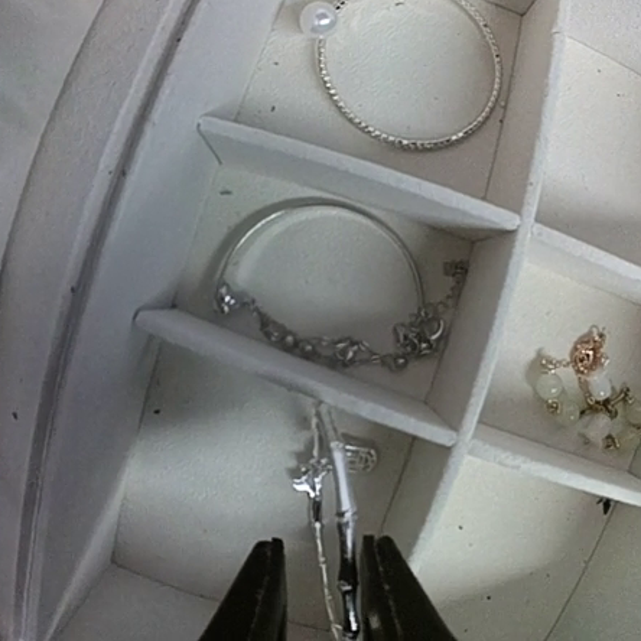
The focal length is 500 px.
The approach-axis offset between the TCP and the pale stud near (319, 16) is 86mm.
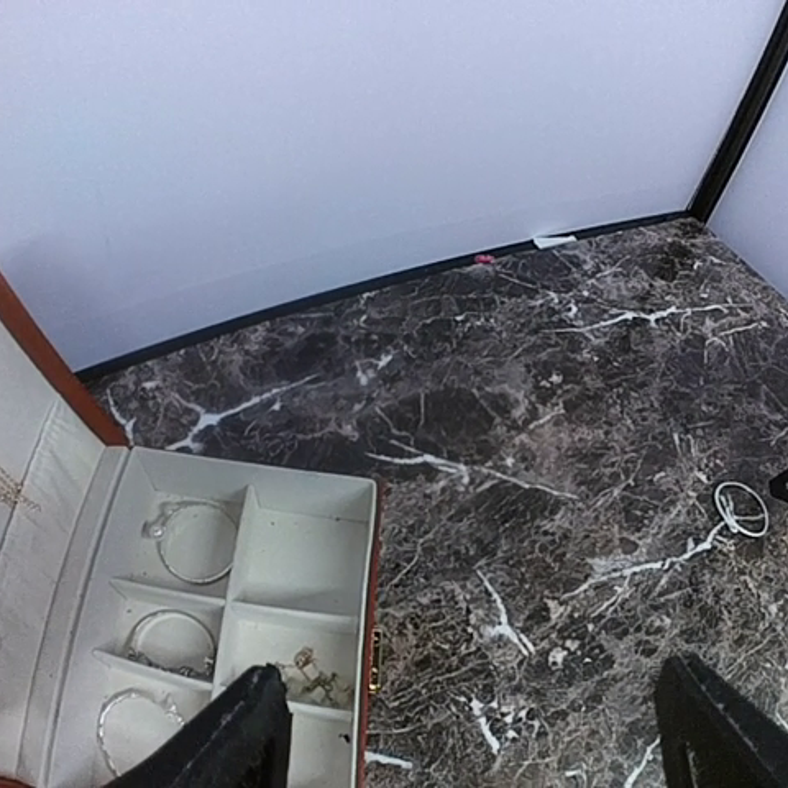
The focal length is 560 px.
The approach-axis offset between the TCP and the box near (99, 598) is 137mm.
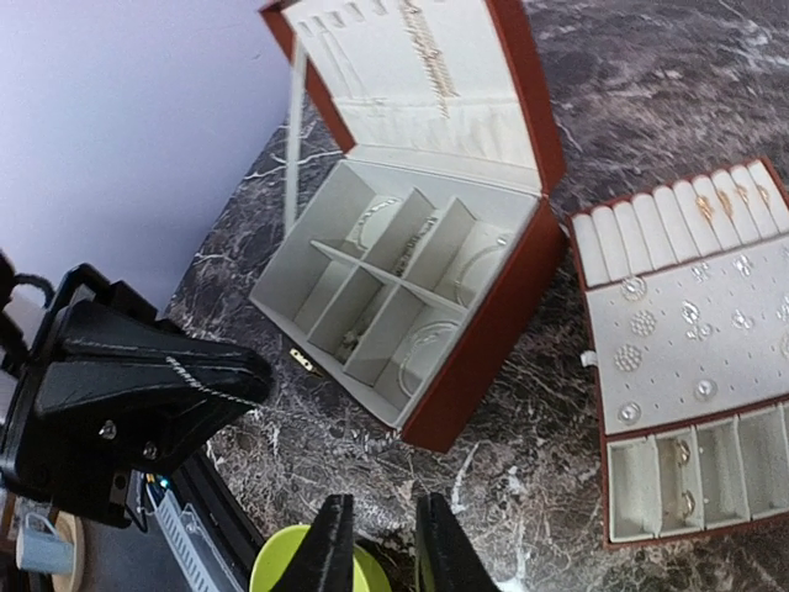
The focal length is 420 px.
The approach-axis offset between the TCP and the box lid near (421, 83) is 248mm.
